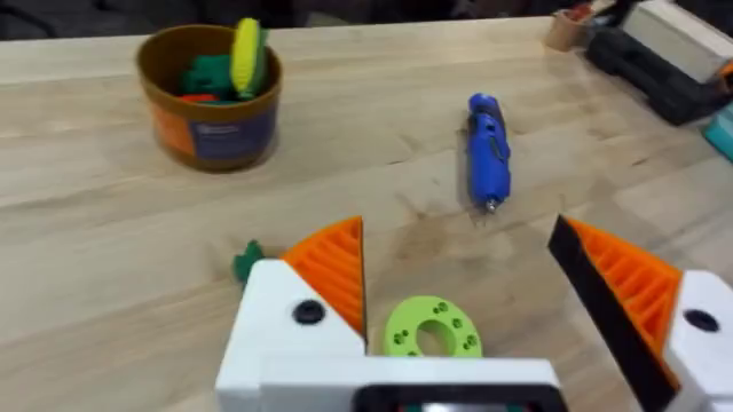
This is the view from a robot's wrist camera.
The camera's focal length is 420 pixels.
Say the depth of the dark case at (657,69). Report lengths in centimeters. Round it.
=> 78
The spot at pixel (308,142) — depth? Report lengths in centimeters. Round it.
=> 52
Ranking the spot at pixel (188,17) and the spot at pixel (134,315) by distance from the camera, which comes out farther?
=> spot at pixel (188,17)
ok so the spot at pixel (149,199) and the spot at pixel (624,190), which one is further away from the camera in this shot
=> spot at pixel (624,190)
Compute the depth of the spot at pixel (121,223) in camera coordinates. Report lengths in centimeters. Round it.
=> 40
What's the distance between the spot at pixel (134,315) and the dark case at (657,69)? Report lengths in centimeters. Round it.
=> 93
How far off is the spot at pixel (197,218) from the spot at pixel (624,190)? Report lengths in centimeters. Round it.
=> 57
